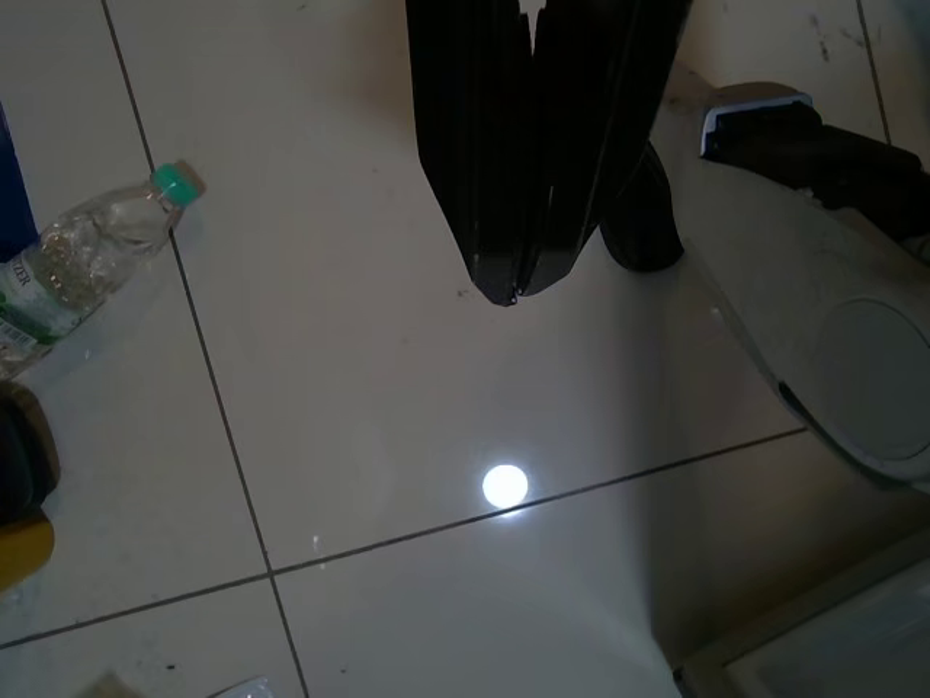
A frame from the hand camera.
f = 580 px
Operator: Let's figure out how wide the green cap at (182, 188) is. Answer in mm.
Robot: 29 mm
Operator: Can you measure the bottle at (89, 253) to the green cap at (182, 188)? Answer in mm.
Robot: 76 mm
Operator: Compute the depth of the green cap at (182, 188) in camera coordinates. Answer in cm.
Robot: 40.6 cm
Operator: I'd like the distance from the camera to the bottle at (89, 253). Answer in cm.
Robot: 38.8 cm
